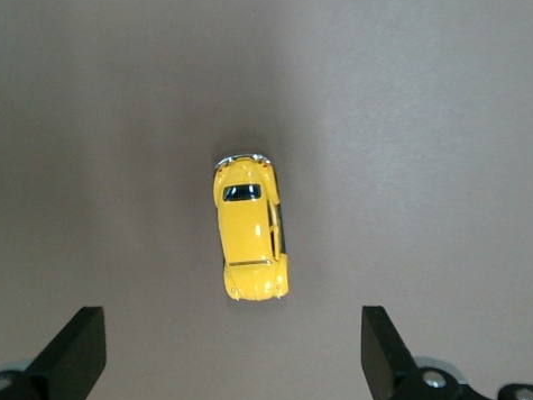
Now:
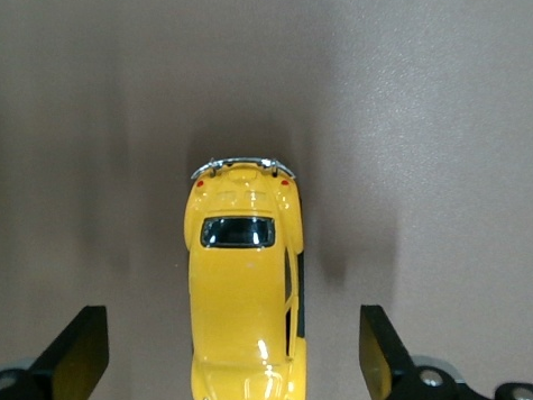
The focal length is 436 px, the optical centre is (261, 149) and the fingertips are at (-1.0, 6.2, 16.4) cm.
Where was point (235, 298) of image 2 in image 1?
[243, 226]
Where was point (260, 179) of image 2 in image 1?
[252, 165]
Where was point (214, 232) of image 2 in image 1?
[230, 193]
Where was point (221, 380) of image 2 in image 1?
[240, 274]
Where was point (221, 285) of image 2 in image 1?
[235, 221]
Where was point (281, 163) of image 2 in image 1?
[263, 156]
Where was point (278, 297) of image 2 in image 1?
[265, 224]
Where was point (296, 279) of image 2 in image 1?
[276, 217]
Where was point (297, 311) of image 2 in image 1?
[278, 235]
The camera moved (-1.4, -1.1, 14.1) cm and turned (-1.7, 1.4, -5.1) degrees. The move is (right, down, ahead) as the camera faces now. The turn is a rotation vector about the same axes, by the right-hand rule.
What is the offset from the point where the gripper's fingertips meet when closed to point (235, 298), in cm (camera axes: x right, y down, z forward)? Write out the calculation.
Match in image 1: (243, 226)
Lens distortion: small
Corrected for the turn = (243, 226) rotated by (1.7, -1.4, 5.1) degrees = (226, 210)
Shift in y = 210 − 298 = -88 px
Pixels from centre = 210 − 149 = 61 px
Depth = (focal length × move down − pixels from centre × move ahead) ÷ shift = (436 × (-1.1) − 61 × 14.1) ÷ (-88) = (-479.6 − 860.1) ÷ (-88) = -1339.7 ÷ (-88) = 15.2 cm
Right of the camera = (x − centre x) × depth ÷ focal length = (235 − 261) × 15.2 ÷ 436 = -0.9 cm
Down from the camera = (y − centre y) × depth ÷ focal length = (298 − 149) × 15.2 ÷ 436 = 5.2 cm
Offset = (right, down, depth) − fingertips = (-0.9, 5.2, 15.2) − (-1.0, 6.2, 16.4) = (0.1, -1.0, -1.2) cm
Between the fingers? maybe
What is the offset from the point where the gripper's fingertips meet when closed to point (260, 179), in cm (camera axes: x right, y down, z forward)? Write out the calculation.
Match in image 1: (252, 165)
Lens distortion: small, but there's too little parallax to triangulate reliably
Depth by eye ≈ 16.3 cm
Right of the camera = (x − centre x) × depth ÷ focal length = (260 − 261) × 16.3 ÷ 436 = 0.0 cm
Down from the camera = (y − centre y) × depth ÷ focal length = (179 − 149) × 16.3 ÷ 436 = 1.1 cm
Offset = (right, down, depth) − fingertips = (0.0, 1.1, 16.3) − (-1.0, 6.2, 16.4) = (1.0, -5.1, -0.1) cm
Between the fingers? no
